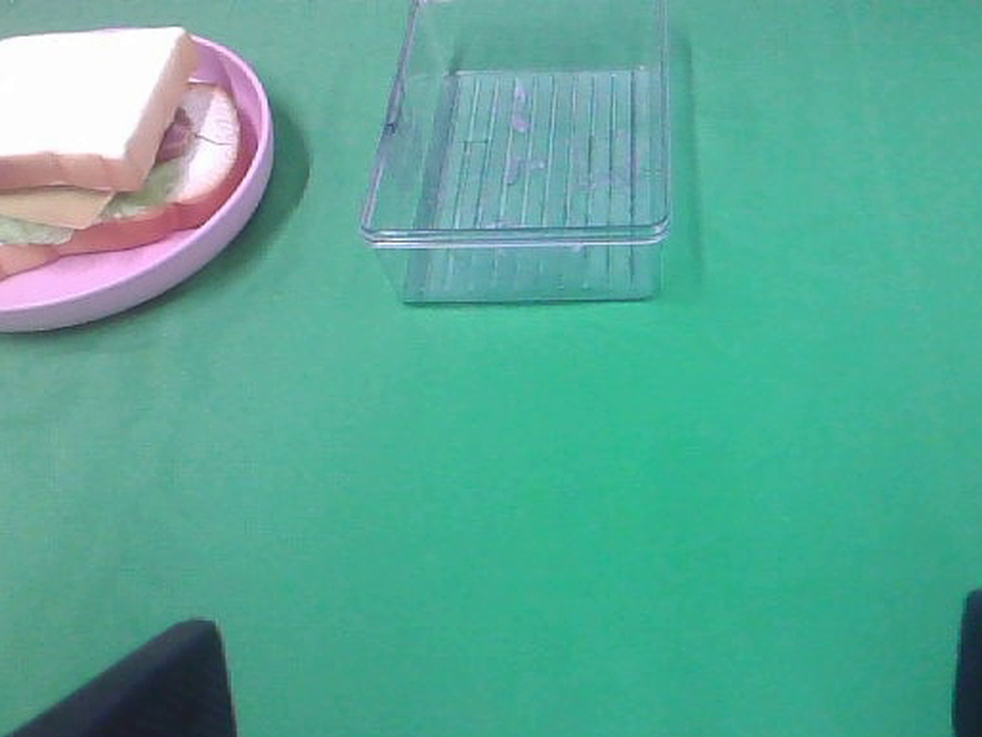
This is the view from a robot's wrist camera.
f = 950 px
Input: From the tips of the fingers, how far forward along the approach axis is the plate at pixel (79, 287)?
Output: About 349mm along the axis.
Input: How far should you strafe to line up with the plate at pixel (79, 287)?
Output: Looks like 227mm left.
